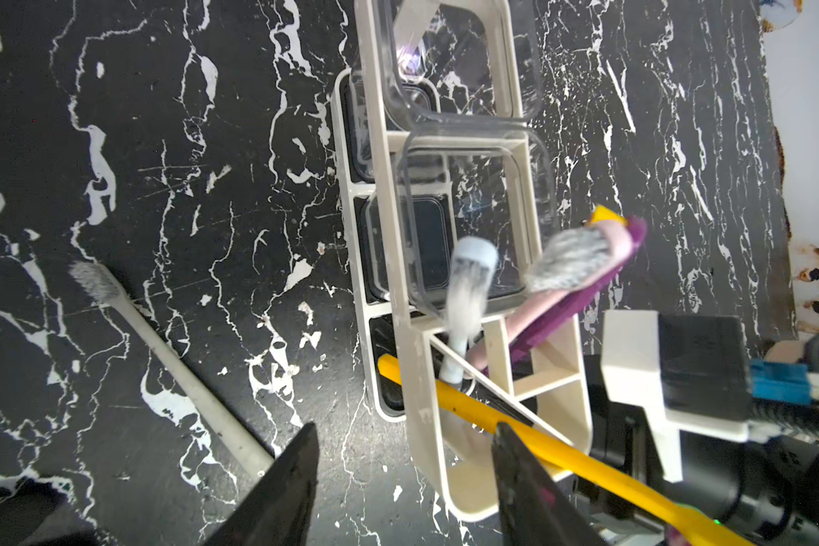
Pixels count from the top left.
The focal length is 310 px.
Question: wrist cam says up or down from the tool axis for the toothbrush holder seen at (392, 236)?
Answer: up

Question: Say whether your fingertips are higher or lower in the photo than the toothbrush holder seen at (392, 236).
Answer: lower

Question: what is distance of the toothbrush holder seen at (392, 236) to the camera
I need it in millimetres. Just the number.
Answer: 130

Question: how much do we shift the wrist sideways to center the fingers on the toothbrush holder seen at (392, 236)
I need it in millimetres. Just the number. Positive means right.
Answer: -7

